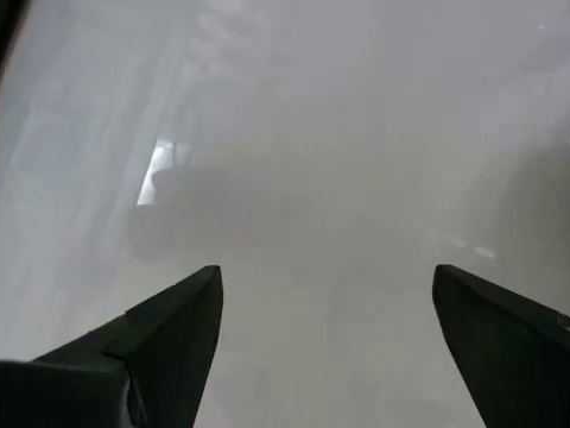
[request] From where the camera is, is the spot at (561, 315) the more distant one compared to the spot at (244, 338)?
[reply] no
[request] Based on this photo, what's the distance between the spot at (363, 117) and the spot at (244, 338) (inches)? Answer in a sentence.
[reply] A straight line from the spot at (363, 117) to the spot at (244, 338) would be 6.9 inches long.
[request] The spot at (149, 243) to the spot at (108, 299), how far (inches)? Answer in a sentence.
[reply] A string stretched from the spot at (149, 243) to the spot at (108, 299) would measure 1.7 inches.
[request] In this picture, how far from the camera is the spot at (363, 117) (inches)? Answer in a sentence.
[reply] From where the picture was taken, the spot at (363, 117) is about 10.9 inches away.
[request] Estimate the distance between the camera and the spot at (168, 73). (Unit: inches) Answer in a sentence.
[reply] The distance from the camera to the spot at (168, 73) is 9.7 inches.
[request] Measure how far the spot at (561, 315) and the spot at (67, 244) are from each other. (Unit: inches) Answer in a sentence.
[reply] As the crow flies, the spot at (561, 315) to the spot at (67, 244) is 9.8 inches.
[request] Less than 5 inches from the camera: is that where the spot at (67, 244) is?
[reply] no
